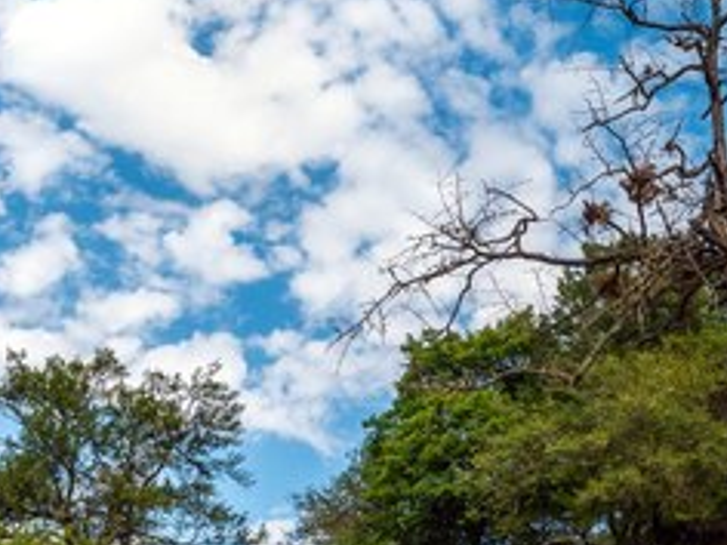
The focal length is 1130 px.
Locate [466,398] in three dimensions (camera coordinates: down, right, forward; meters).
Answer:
(3.99, 3.35, 35.72)

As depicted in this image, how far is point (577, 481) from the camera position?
95.1 ft

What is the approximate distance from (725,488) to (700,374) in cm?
398

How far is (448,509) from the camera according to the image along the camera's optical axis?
3577cm

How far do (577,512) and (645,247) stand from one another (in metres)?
14.5

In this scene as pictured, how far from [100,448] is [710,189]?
31061 millimetres

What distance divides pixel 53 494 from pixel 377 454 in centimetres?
1161

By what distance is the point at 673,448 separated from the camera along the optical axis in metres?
27.4

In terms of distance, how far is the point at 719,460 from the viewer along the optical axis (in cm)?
2710

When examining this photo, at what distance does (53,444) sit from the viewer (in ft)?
138

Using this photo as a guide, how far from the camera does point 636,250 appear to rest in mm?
16231

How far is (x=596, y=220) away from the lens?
16.2m

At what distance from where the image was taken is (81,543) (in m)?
35.3

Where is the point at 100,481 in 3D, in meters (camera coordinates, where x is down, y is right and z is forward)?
(7.48, -9.27, 42.12)

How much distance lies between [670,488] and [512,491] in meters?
4.45

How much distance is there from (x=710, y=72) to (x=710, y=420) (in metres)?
13.8

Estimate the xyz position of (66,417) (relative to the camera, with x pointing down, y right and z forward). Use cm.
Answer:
(518, -1053, 4236)

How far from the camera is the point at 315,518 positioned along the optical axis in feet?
154
